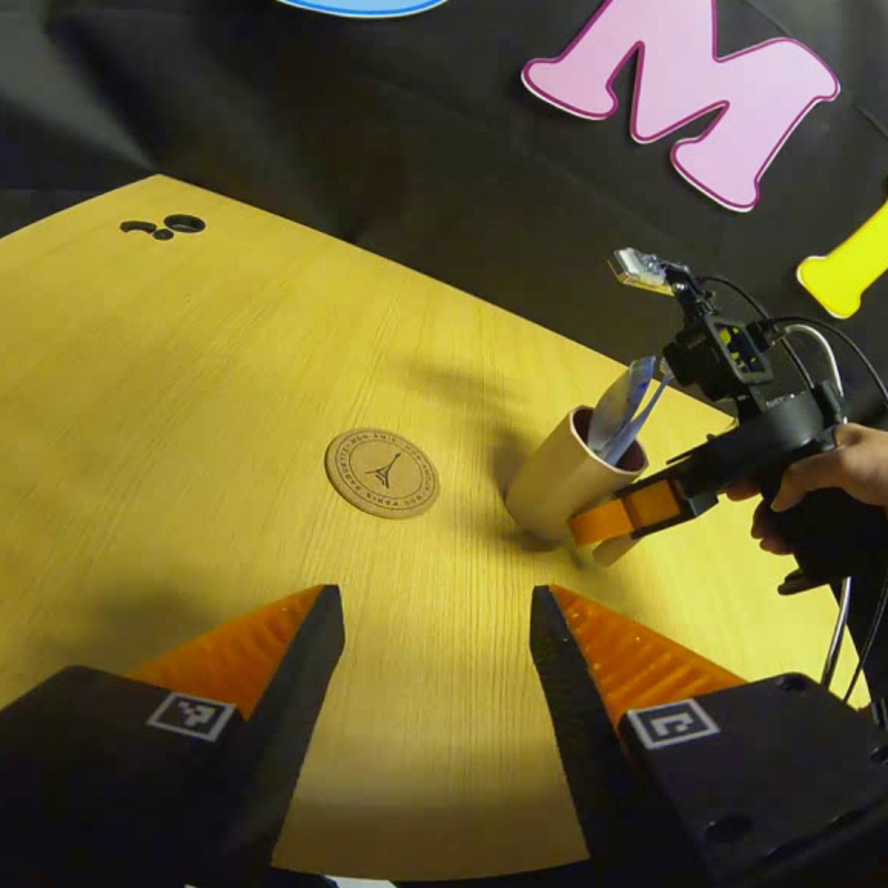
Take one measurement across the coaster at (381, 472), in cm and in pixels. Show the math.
True size ~ 9.1 cm
Edges: (327, 450), (436, 497)
Size in the image = sqrt((436 - 327)**2 + (497 - 450)**2) = 119 px
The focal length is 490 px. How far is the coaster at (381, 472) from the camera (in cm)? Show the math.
Depth = focal length * true size / size in the image = 490 * 9.1 / 119 = 37.5 cm
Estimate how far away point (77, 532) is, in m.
0.203
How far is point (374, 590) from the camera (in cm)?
27.3
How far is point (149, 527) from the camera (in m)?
0.233
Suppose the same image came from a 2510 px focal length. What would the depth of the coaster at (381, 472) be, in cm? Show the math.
Depth = focal length * true size / size in the image = 2510 * 9.1 / 119 = 191.9 cm
